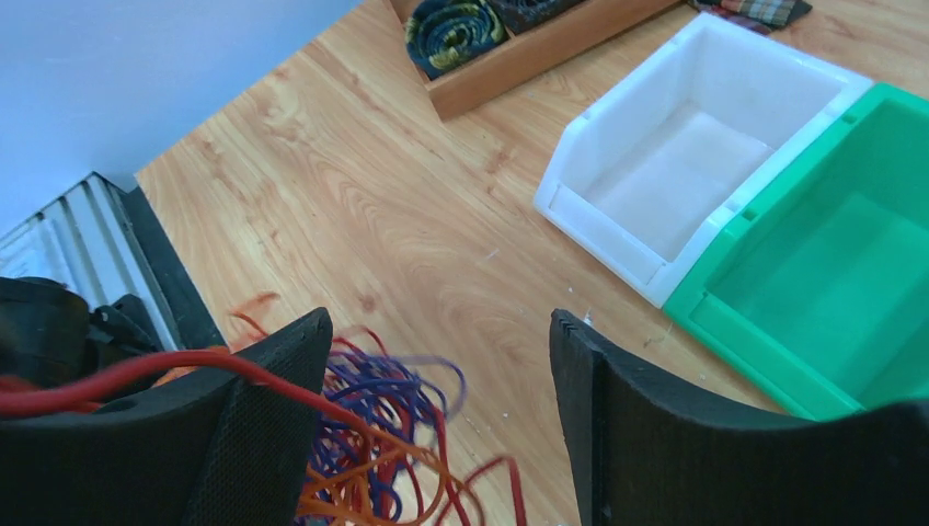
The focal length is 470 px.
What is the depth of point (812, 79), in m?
0.300
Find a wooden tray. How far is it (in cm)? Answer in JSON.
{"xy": [540, 48], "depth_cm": 42.5}
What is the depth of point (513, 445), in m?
0.313
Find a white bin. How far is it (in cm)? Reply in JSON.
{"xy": [675, 148], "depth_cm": 38.2}
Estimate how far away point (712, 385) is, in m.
0.301
